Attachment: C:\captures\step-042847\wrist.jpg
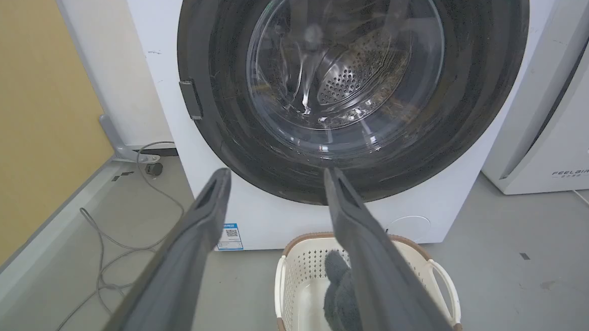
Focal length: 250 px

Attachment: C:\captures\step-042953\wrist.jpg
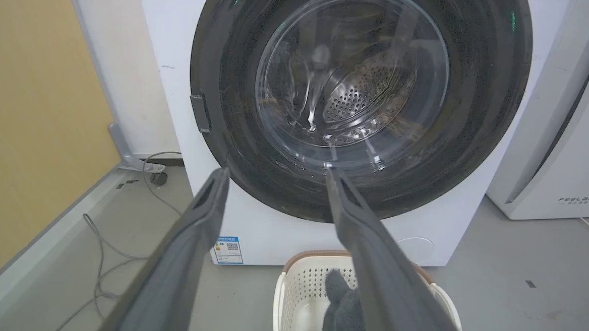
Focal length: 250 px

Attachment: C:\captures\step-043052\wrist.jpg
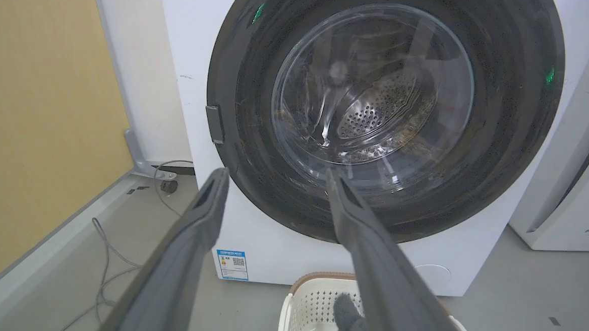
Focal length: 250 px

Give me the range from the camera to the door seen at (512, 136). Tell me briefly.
Roughly 351 millimeters from the viewpoint.
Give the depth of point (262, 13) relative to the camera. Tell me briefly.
Close to 304 millimeters.
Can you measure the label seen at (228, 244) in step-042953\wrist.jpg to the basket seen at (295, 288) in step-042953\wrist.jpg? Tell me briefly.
My estimate is 190 millimeters.
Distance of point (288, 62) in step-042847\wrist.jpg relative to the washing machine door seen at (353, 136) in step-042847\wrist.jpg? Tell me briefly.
Estimated: 186 millimeters.
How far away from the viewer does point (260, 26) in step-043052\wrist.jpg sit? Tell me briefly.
314 millimeters, roughly.
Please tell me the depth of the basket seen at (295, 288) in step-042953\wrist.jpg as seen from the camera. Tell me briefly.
It's 548 millimeters away.
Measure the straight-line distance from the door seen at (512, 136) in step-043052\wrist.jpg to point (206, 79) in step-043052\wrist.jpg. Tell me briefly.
Close to 459 millimeters.
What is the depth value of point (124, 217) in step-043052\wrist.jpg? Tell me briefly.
Close to 883 millimeters.
